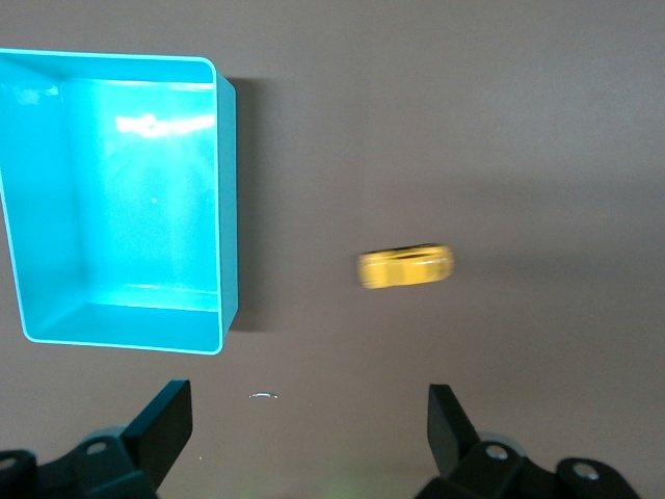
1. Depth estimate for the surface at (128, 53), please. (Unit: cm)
That's 48.6 cm.
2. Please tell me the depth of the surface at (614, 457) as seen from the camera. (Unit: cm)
Roughly 60.3 cm.
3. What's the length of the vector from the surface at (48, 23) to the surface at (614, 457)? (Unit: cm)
Around 97.2 cm, point to point.
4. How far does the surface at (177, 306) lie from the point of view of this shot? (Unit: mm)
I'd say 569 mm.
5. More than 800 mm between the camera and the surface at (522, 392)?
no
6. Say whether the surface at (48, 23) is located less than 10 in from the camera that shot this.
no
